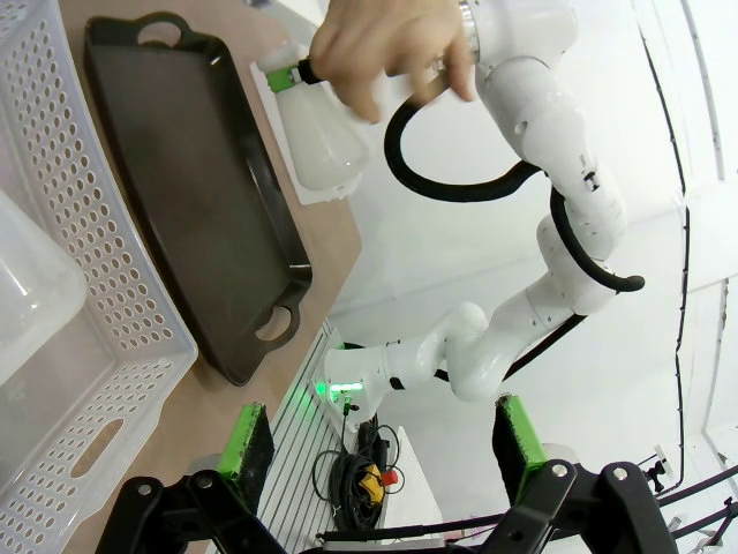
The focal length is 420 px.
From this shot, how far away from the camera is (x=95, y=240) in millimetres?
240

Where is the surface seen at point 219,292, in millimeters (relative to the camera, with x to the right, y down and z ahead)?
(-162, 11, 434)

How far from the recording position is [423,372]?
95.2 centimetres

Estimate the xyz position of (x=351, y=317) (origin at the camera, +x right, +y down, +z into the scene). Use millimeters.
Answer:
(-84, 167, 1950)

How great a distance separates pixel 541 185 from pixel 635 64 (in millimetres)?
694

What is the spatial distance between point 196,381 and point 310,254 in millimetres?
375

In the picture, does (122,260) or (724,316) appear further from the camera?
(724,316)

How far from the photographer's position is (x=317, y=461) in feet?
2.80

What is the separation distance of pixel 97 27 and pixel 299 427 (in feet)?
2.51

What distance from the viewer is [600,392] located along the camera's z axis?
196.8 cm

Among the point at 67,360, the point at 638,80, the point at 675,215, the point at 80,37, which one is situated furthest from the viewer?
the point at 675,215

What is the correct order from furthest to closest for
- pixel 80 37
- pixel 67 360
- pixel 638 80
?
pixel 638 80, pixel 80 37, pixel 67 360

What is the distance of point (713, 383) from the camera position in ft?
6.20

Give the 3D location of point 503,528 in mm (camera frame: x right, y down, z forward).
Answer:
(28, 51, 73)

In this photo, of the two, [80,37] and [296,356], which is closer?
[80,37]

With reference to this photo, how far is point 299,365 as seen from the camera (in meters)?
0.57

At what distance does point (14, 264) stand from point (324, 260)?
62.6 centimetres

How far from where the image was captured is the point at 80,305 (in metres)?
0.18

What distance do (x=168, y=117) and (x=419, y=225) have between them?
142.8 centimetres

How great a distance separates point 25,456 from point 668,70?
208.3 cm

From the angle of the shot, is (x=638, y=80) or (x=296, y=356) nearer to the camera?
(x=296, y=356)

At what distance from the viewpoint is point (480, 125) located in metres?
1.56

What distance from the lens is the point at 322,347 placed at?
1.03m
